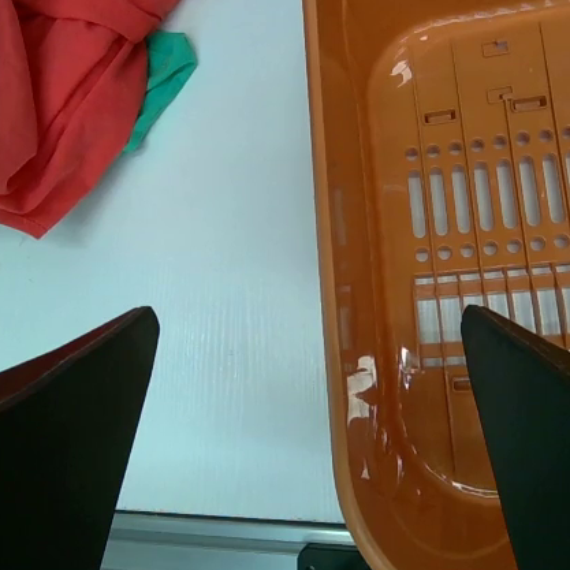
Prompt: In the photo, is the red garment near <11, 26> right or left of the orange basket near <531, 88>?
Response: Left

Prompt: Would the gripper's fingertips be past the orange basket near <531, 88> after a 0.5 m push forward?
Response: Yes

